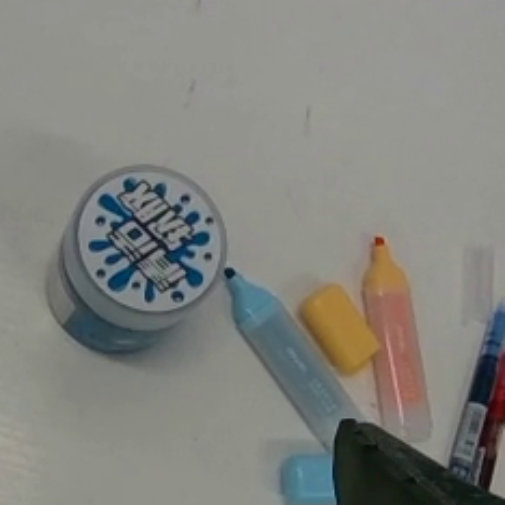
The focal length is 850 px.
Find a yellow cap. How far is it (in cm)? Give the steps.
Location: (337, 324)
Endpoints: (315, 292), (364, 366)
Span in pixels = √((364 − 315)² + (366 − 292)²) = 89 px
Actual span ≈ 4.2 cm
Depth = focal length × actual span ÷ span in pixels = 850 × 4.2 ÷ 89 = 40.1 cm
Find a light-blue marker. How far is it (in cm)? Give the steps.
Location: (279, 342)
Endpoints: (265, 368), (307, 337)
Span in pixels = √((307 − 265)² + (368 − 337)²) = 52 px
Actual span ≈ 2.5 cm
Depth = focal length × actual span ÷ span in pixels = 850 × 2.5 ÷ 52 = 40.9 cm
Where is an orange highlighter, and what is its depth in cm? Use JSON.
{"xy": [400, 378], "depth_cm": 40.9}
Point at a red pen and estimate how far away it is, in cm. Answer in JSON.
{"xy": [490, 437], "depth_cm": 42.3}
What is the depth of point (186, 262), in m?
0.335
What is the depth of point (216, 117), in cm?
43.0
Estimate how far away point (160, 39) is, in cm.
43.2
